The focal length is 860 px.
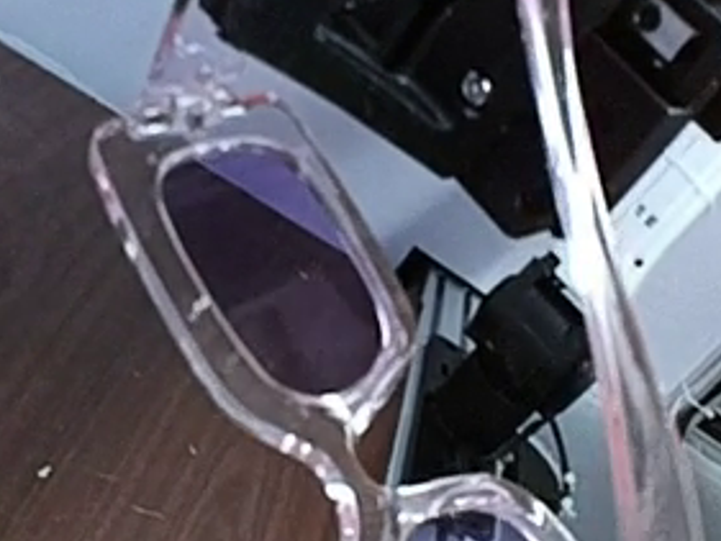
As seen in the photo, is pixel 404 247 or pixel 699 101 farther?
pixel 404 247

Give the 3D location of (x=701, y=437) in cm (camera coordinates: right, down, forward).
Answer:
(36.3, 17.5, 86.0)

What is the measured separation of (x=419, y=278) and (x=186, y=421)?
1.155ft

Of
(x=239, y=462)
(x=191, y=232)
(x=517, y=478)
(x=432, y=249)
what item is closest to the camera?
(x=191, y=232)

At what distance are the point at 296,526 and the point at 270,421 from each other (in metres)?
0.366

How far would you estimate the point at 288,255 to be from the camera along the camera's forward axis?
146mm

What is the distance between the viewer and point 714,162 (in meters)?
0.500

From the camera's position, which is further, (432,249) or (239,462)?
(432,249)

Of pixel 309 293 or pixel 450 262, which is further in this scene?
pixel 450 262

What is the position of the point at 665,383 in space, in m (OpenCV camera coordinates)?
(0.305, 0.112, 0.823)

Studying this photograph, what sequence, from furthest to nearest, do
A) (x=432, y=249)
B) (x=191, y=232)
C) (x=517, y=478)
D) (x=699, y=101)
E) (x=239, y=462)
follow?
1. (x=432, y=249)
2. (x=517, y=478)
3. (x=239, y=462)
4. (x=699, y=101)
5. (x=191, y=232)

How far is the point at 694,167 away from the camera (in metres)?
0.505

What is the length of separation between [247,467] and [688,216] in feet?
1.007

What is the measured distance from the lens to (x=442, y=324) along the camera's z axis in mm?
739

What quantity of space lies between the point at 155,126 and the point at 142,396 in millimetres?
365

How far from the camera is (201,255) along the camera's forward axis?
0.139m

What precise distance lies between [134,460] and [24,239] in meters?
0.174

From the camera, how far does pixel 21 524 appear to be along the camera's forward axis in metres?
0.376

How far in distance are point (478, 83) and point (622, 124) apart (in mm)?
33

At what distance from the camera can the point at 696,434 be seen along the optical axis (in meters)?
0.856

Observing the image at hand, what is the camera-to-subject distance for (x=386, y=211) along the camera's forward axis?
79.6 centimetres

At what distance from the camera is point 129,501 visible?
0.423 metres

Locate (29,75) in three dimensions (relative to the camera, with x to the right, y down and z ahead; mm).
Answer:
(-276, -164, 675)
